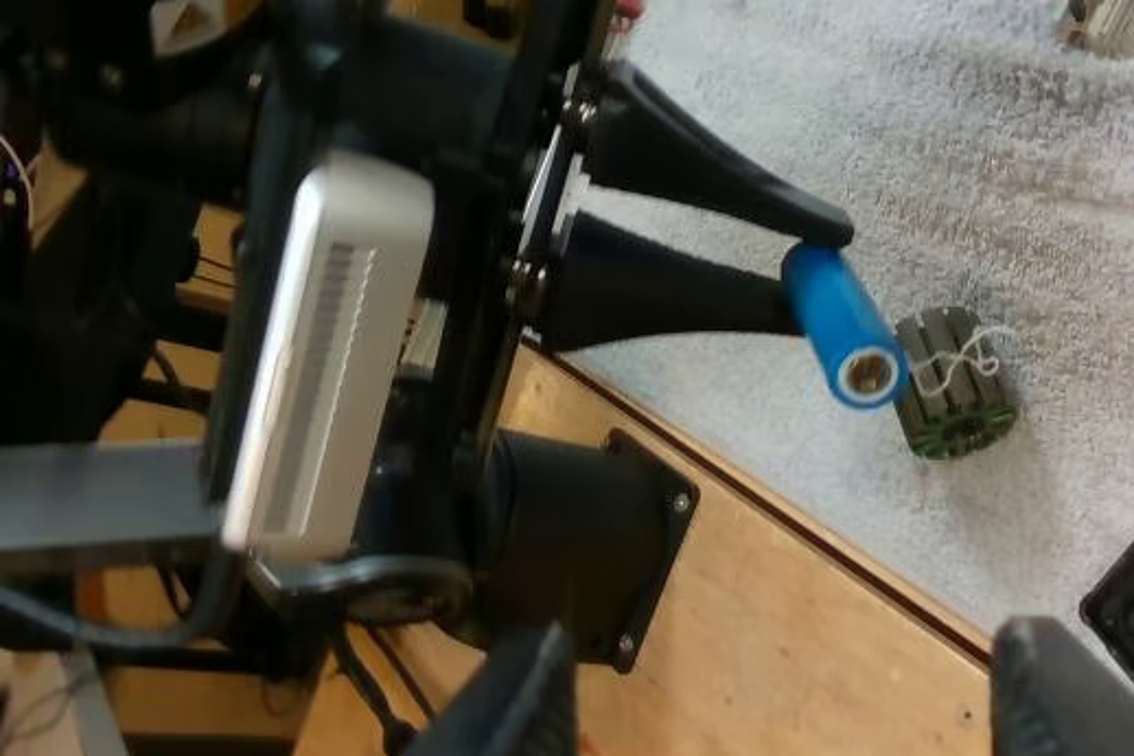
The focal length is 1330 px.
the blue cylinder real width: 1.8 centimetres
